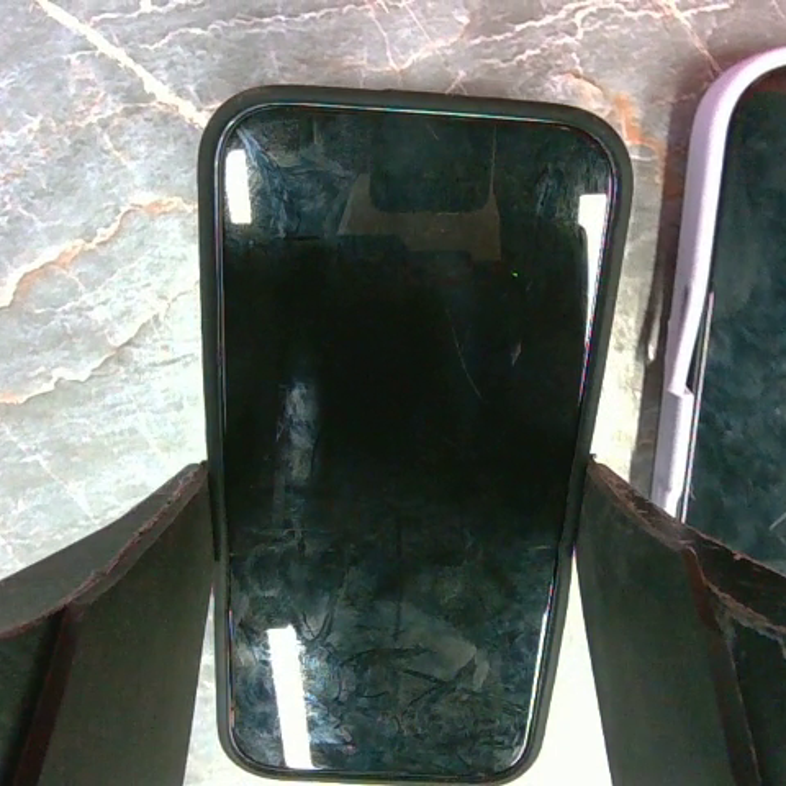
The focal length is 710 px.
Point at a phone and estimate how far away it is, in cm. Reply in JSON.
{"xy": [416, 213], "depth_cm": 12.8}
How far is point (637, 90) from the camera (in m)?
0.138
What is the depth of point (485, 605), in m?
0.150
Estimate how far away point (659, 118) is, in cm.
13.9
